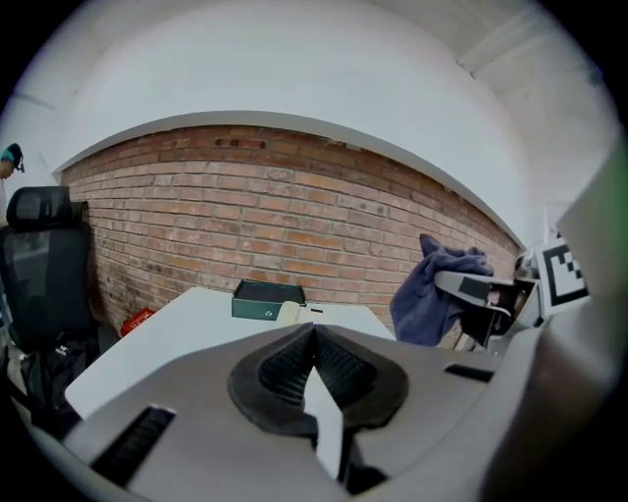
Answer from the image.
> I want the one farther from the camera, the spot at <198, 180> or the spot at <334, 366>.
the spot at <198, 180>
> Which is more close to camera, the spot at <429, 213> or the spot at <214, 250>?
the spot at <214, 250>
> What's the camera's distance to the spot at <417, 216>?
643 mm
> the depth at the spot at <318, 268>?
614 mm
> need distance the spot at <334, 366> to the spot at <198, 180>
732 mm
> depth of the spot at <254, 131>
486 mm
